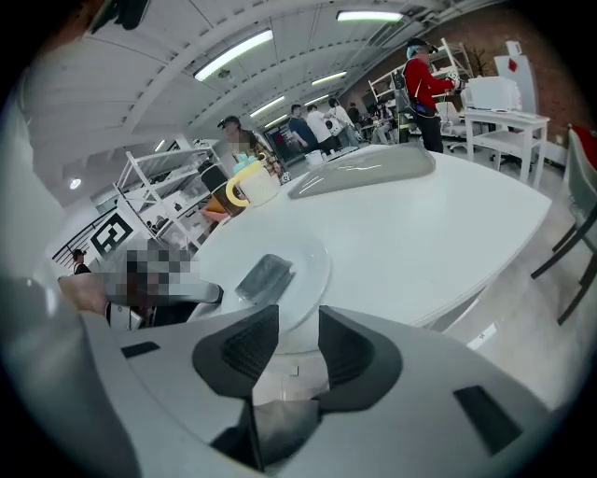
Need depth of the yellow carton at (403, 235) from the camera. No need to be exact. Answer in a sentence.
I don't see the yellow carton anywhere in the frame.
Find a plate. Give the pixel, then the depth in inches.
(313, 272), 6 inches
